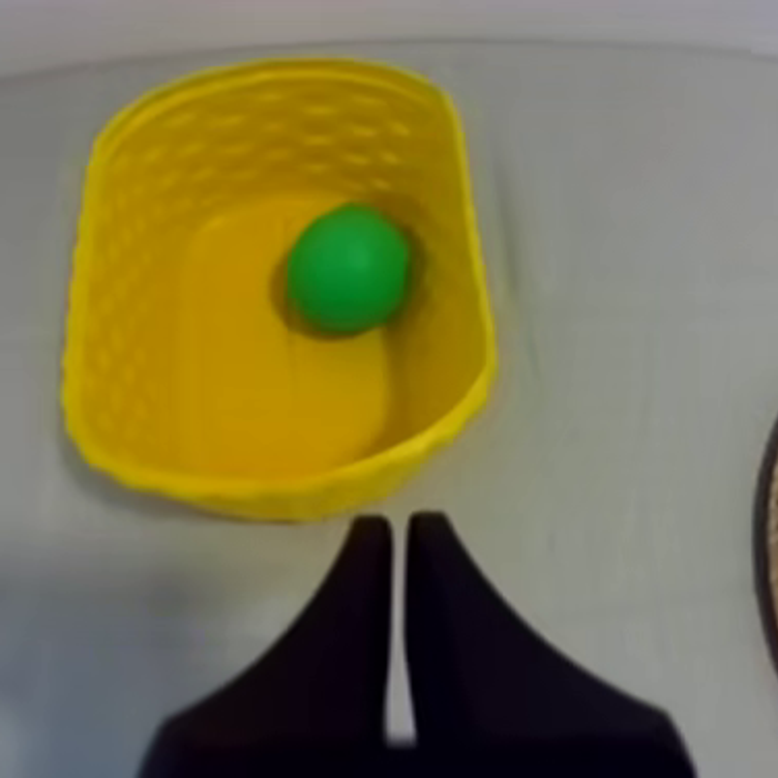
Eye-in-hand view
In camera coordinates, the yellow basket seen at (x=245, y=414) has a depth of 44.6 cm.
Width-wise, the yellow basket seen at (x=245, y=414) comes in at 19.4 cm.
